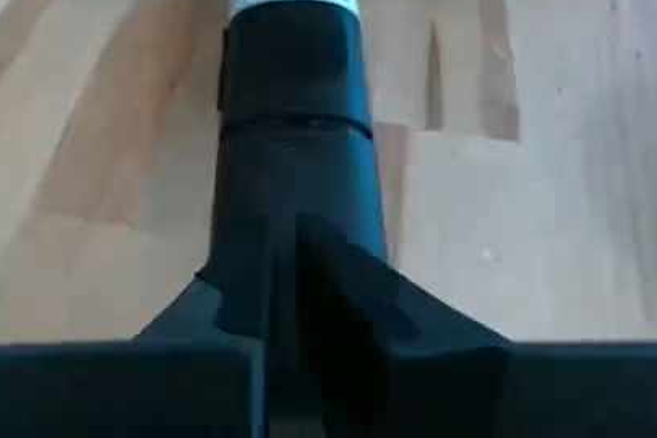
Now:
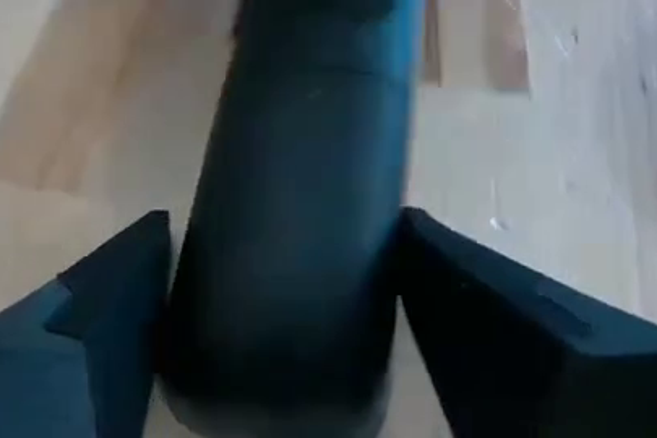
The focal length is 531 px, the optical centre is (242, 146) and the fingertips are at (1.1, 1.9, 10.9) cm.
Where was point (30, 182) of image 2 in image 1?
[80, 215]
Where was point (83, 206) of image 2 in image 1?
[128, 236]
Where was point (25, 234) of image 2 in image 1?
[77, 261]
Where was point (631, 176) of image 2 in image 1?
[610, 213]
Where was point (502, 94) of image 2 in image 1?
[495, 142]
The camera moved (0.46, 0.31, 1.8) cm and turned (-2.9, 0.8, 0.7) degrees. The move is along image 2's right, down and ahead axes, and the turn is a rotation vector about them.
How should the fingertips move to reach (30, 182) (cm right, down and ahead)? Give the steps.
Match in image 1: (80, 215)
Lens distortion: small
With the camera's turn undone = (80, 215) rotated by (2.9, -0.8, -0.7) degrees = (73, 190)
Parallax in x = 73 - 30 = 43 px
Pixels from centre = 73 - 242 = -169 px
Depth = (focal length × move right - pixels from centre × move ahead) / parallax = (531 × 0.46 - (-169) × 1.8) / 43 = (244.26 - (-304.2)) / 43 = 548.46 / 43 = 12.8 cm
Right of the camera = (x - centre x) × depth / focal length = (30 - 242) × 12.8 / 531 = -5.1 cm
Down from the camera = (y - centre y) × depth / focal length = (182 - 146) × 12.8 / 531 = 0.9 cm
From the fingertips = (right, down, depth) - fingertips = (-5.1, 0.9, 12.8) - (1.1, 1.9, 10.9) = (-6.2, -1.0, 1.9) cm
Would the fingertips close on that exact spot? no
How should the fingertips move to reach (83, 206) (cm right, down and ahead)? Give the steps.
Match in image 1: (128, 236)
Lens distortion: small
With the camera's turn undone = (128, 236) rotated by (2.9, -0.8, -0.7) degrees = (122, 210)
Parallax in x = 122 - 83 = 39 px
Pixels from centre = 122 - 242 = -120 px
Depth = (focal length × move right - pixels from centre × move ahead) / parallax = (531 × 0.46 - (-120) × 1.8) / 39 = (244.26 - (-216)) / 39 = 460.26 / 39 = 11.8 cm
Right of the camera = (x - centre x) × depth / focal length = (83 - 242) × 11.8 / 531 = -3.5 cm
Down from the camera = (y - centre y) × depth / focal length = (206 - 146) × 11.8 / 531 = 1.3 cm
From the fingertips = (right, down, depth) - fingertips = (-3.5, 1.3, 11.8) - (1.1, 1.9, 10.9) = (-4.6, -0.6, 0.9) cm
Would the fingertips close on that exact spot? maybe
